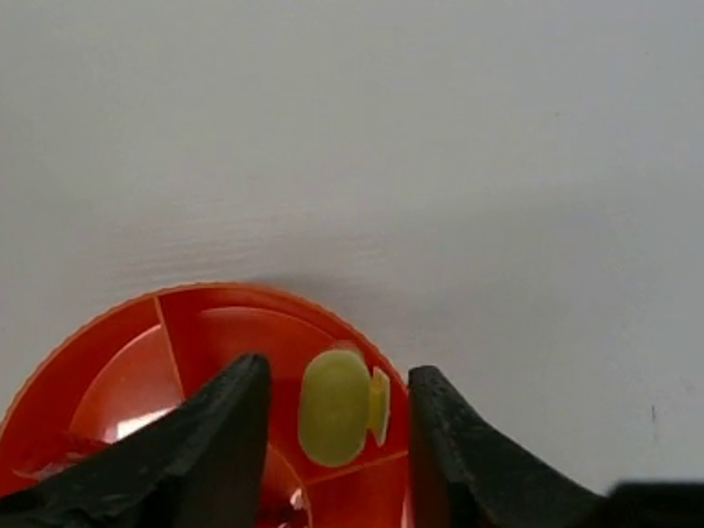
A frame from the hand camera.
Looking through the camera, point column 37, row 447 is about 0.249 m away.
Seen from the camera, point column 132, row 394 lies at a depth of 0.272 m.
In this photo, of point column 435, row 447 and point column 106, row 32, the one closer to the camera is point column 435, row 447.
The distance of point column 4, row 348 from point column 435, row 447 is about 0.284 m.
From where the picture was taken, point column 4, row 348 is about 0.326 m away.
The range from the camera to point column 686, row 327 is 0.346 m.
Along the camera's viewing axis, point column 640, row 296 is 0.346 m out.
